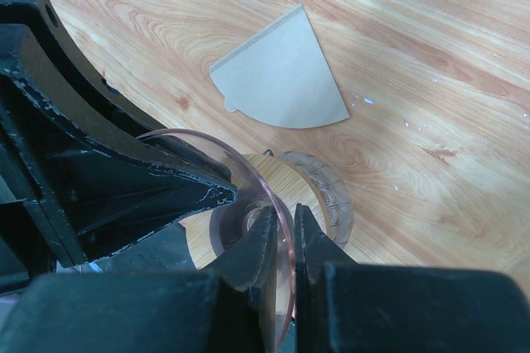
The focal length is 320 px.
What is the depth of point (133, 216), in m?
0.140
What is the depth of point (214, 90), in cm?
32.9
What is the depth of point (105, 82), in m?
0.135
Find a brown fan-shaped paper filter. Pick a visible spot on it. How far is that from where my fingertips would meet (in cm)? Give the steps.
Where the fingertips would meet: at (273, 212), depth ≈ 14.9 cm
Brown fan-shaped paper filter: at (283, 77), depth ≈ 29.9 cm
Forward = object depth − fingertip depth = 29.9 − 14.9 = 15.0 cm
Right of the fingertips ≈ 0.3 cm
Down from the fingertips ≈ -11.0 cm
Total distance = √(forward² + right² + down²) = √(15.0² + 0.3² + (-11.0)²) = 18.6 cm
